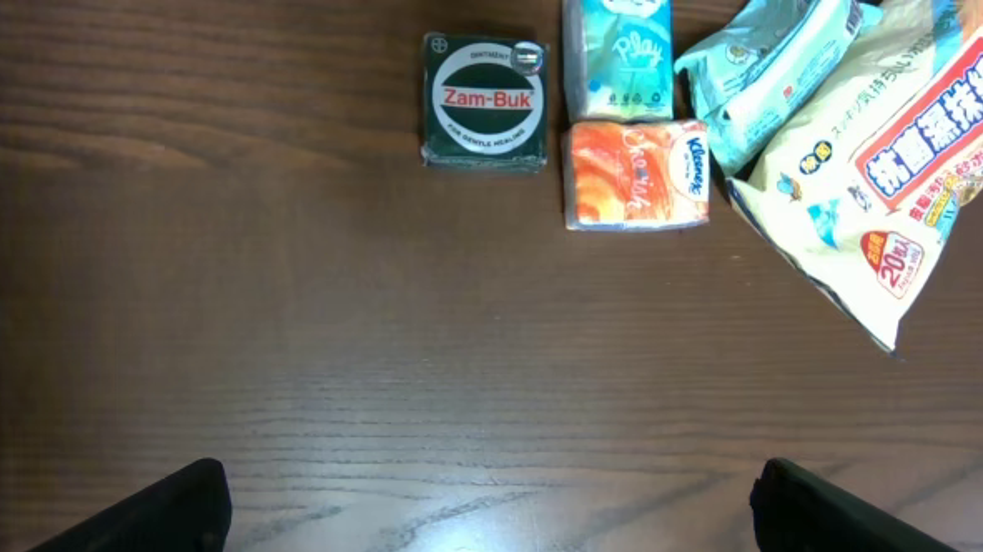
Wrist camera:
does the tool need to go right to center on the teal pouch near [762, 64]
(yes/no)
yes
If the gripper moves 42 cm in the direction it points, is it still short of the teal pouch near [762, 64], or not? (yes/no)
no
What distance along the pointing axis separates the jaws from the green Zam-Buk tin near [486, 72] in cm?
Looks like 22.2 cm.
